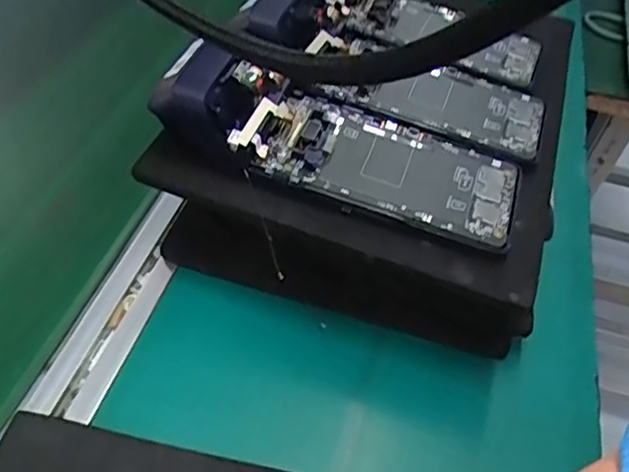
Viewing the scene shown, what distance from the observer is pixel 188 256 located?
436 millimetres

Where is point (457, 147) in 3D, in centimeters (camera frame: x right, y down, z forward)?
(9.6, -5.9, 41.3)

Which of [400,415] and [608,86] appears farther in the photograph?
[608,86]

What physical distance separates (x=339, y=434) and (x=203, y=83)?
257 mm

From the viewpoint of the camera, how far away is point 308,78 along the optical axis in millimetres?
437

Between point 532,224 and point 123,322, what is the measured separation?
279 millimetres

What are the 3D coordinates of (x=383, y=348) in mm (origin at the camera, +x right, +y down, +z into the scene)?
(47, 77, 421)

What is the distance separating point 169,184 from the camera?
1.253 feet

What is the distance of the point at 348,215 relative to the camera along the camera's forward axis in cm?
37.0

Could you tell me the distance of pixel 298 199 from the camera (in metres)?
0.37

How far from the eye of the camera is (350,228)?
1.205 feet

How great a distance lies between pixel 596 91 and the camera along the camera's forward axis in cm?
68.8

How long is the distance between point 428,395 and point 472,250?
12.2cm

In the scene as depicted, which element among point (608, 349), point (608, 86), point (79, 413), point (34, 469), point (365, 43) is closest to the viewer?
point (34, 469)

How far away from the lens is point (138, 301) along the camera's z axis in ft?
1.41

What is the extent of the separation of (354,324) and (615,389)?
2.904 ft

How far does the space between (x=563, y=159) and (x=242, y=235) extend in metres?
0.28

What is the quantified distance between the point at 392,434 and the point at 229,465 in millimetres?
139

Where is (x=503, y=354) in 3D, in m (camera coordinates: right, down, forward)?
(0.127, 0.079, 0.415)

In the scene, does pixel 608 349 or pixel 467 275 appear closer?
pixel 467 275

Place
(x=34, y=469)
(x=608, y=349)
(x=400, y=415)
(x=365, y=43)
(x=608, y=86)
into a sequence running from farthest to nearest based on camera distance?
(x=608, y=349), (x=608, y=86), (x=365, y=43), (x=400, y=415), (x=34, y=469)

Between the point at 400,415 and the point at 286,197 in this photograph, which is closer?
the point at 286,197

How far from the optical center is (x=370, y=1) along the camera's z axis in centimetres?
53.0
